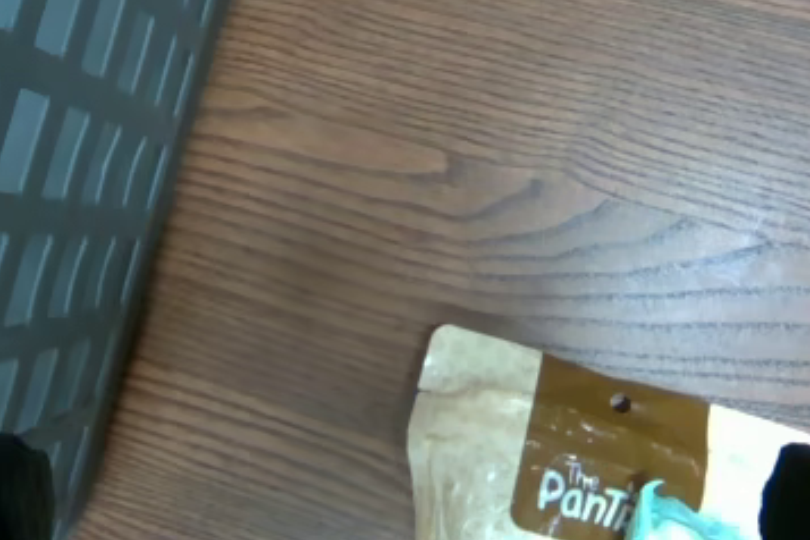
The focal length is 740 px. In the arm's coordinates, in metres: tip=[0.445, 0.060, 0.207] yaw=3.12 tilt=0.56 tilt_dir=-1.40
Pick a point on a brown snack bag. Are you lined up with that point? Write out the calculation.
Brown snack bag: at (543, 436)
Going straight down, the gripper lands at: (452, 353)
Offset right in the image ≈ 0.034 m
Offset up in the image ≈ -0.028 m
Image right, in the arm's axes = (cos(yaw), sin(yaw)) = (cos(3.12), sin(3.12)) = (-1.000, 0.022)
Image up, in the arm's axes = (-sin(yaw), cos(yaw)) = (-0.022, -1.000)
Move = offset right × image right + offset up × image up = 0.034 × (-1.000, 0.022) + (-0.028) × (-0.022, -1.000) = (-0.033, 0.029) m
Target = tip + move = (0.445, 0.060) + (-0.033, 0.029) = (0.412, 0.089) m
Distance to move = √((-0.033)² + 0.029²) = 0.044 m
Lined up (within 0.02 m)? 0.044 ≥ 0.02, so no
